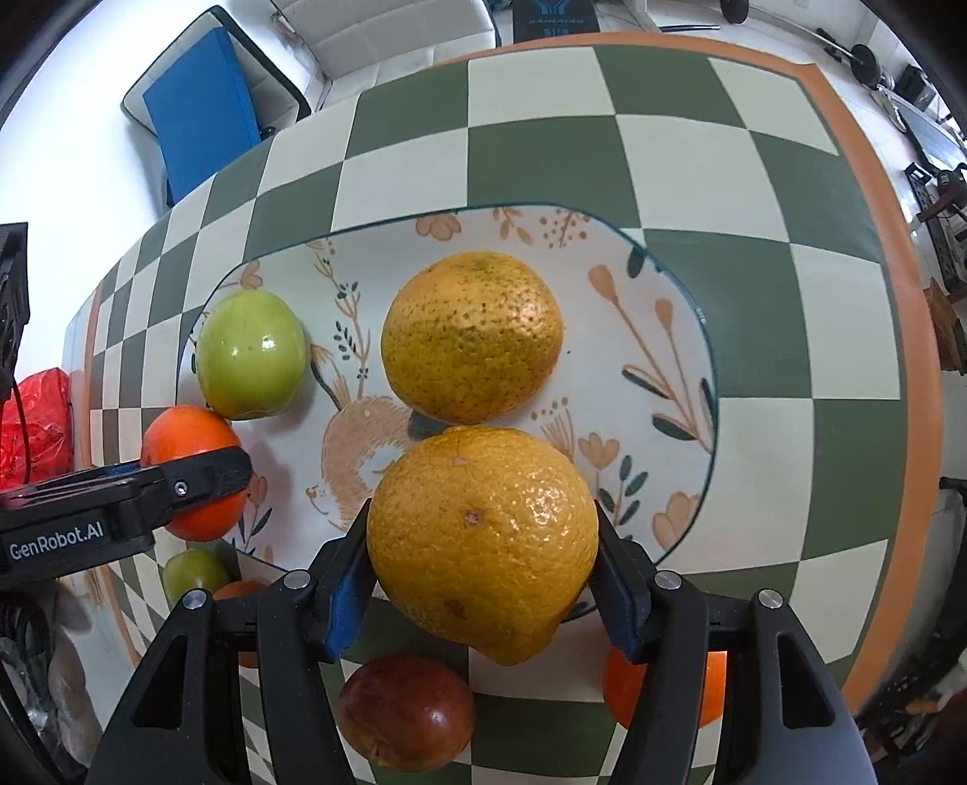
<question>Which object has less sideways clearance from the picture's right border, the speckled yellow orange at [472, 336] or the smooth green apple?</question>
<answer>the speckled yellow orange</answer>
<question>The arm nudges the speckled yellow orange at [472, 336] directly toward the smooth green apple. In which image direction does the speckled yellow orange at [472, 336] move, left or right?</question>
<answer>left</answer>
